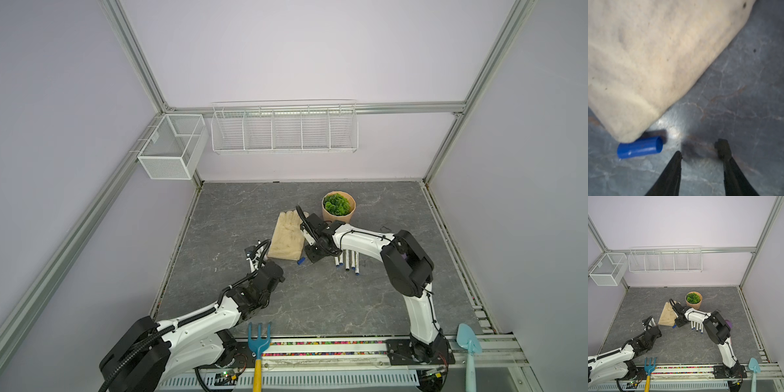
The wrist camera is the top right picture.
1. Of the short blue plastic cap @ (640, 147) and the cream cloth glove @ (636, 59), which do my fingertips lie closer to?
the short blue plastic cap
